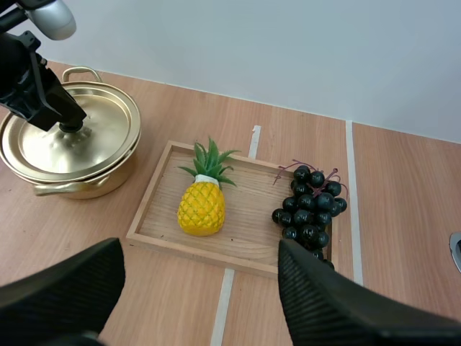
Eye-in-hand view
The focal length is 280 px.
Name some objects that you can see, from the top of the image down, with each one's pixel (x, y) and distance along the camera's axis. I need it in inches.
gold pot lid: [111, 127], 14.5 in
yellow toy pineapple: [201, 210], 12.7 in
black grape bunch: [304, 216], 13.2 in
wooden tray: [248, 239], 14.6 in

